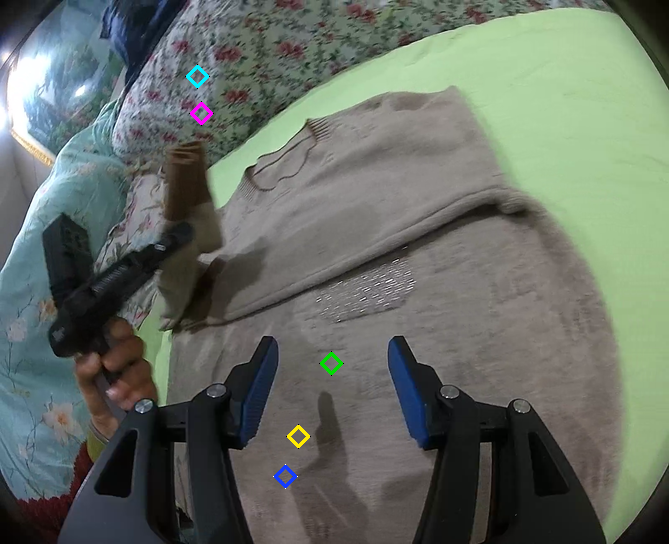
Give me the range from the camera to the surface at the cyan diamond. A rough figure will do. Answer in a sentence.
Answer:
Measured from the camera, the surface at the cyan diamond is 346 mm away.
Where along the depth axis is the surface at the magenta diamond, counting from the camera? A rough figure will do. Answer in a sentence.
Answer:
From the viewpoint of this photo, the surface at the magenta diamond is 417 mm away.
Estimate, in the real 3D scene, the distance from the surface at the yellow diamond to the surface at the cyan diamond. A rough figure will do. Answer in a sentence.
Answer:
The direct distance between the surface at the yellow diamond and the surface at the cyan diamond works out to 598 mm.
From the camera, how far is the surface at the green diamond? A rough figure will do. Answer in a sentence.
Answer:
The range from the camera to the surface at the green diamond is 173 mm.
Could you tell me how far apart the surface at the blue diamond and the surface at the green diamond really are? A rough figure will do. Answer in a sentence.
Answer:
The distance from the surface at the blue diamond to the surface at the green diamond is 98 mm.
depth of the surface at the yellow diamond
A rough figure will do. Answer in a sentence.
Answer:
The camera is separated from the surface at the yellow diamond by 158 mm.
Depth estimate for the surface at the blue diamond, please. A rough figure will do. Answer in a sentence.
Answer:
By my estimate, the surface at the blue diamond is 146 mm from the camera.
